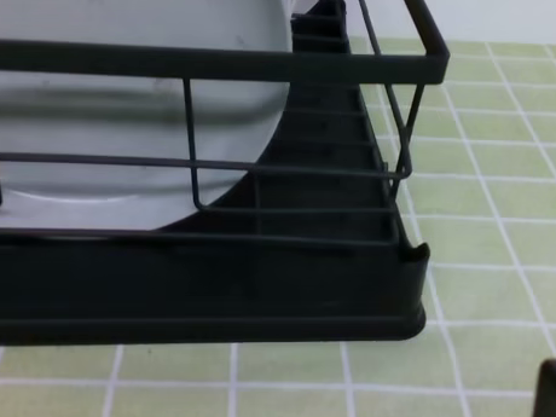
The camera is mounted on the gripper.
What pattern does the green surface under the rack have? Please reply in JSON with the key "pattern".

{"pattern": "grid of pale lines"}

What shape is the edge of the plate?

The plate has a curved, rounded edge.

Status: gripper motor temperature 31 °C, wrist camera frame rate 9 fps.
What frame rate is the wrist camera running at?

9 fps

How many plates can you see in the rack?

There is one plate in the rack.

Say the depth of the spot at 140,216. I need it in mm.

Its depth is about 379 mm.

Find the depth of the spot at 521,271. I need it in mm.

The depth is 388 mm.

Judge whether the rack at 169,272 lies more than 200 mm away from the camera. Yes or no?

Yes.

